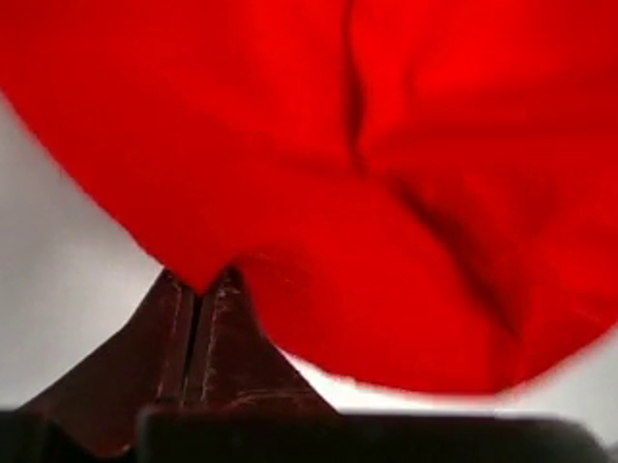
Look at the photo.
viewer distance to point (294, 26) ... 21.1 cm
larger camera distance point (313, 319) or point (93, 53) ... Point (313, 319)
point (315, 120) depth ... 22.5 cm
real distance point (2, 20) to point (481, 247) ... 15.0 cm
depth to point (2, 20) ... 18.0 cm
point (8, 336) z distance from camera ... 22.4 cm
